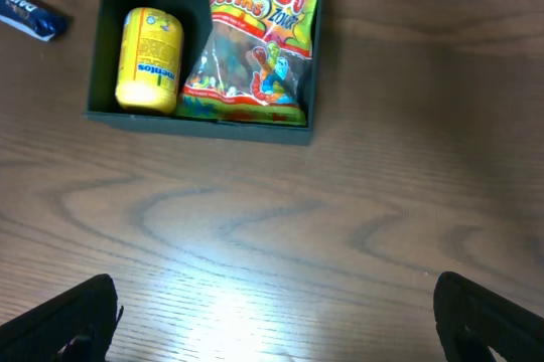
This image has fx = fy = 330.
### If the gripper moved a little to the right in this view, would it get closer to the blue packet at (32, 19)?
no

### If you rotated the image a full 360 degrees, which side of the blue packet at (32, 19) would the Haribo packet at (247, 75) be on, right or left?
right

